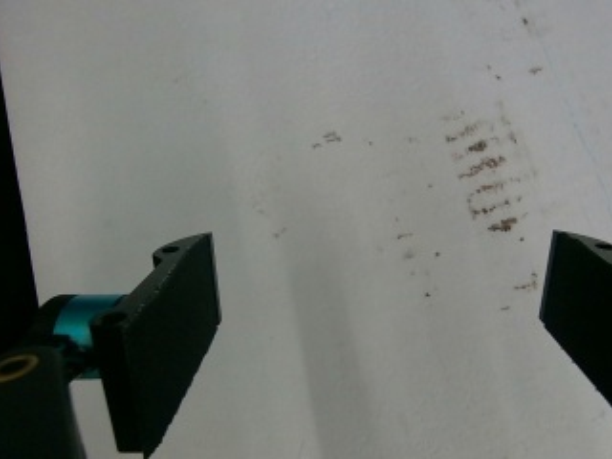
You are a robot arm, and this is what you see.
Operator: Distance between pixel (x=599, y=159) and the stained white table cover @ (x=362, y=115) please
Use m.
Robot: 0.136
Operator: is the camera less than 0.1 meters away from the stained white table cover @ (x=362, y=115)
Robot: No.
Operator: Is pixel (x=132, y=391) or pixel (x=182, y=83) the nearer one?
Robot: pixel (x=132, y=391)
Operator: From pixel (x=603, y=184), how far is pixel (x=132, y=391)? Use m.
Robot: 0.250
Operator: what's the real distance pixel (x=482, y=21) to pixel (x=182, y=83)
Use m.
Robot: 0.176
